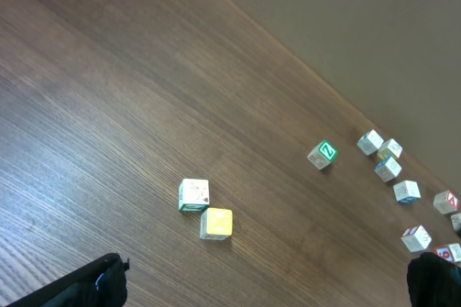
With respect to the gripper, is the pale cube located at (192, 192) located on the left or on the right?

left

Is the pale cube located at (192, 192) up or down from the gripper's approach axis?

down

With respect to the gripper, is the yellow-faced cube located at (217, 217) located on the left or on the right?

left

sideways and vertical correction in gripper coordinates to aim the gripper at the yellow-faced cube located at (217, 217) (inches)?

left: 2.4 inches / down: 5.2 inches

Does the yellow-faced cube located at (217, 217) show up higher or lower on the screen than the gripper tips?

higher

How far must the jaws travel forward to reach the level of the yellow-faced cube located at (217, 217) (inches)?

8.2 inches

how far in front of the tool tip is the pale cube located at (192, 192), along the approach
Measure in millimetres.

219 millimetres

